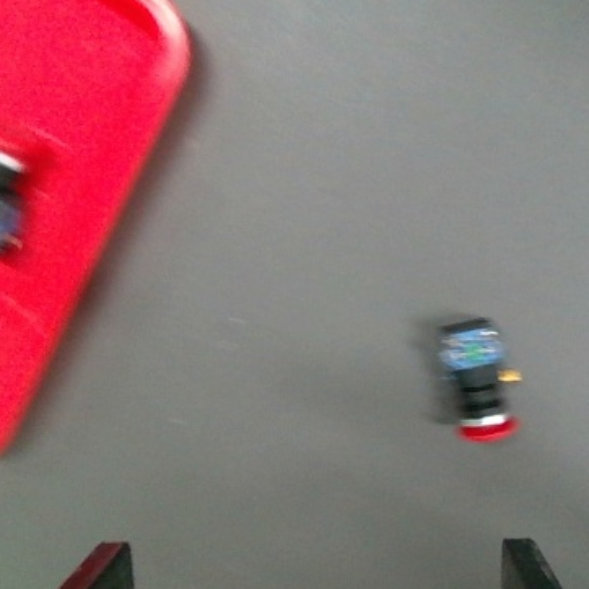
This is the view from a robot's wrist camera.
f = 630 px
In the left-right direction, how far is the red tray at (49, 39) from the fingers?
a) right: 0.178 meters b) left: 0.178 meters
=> b) left: 0.178 meters
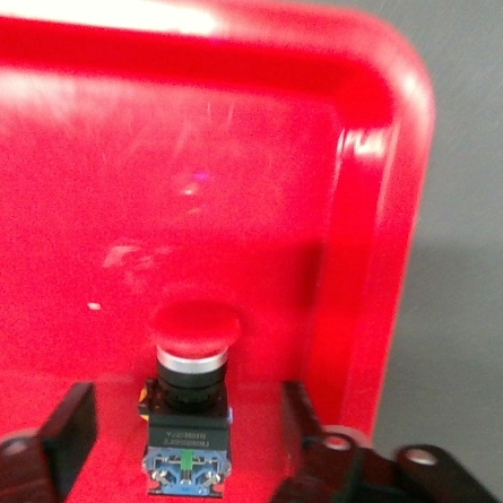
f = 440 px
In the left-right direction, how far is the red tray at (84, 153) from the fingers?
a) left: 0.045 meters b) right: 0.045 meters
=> a) left: 0.045 meters
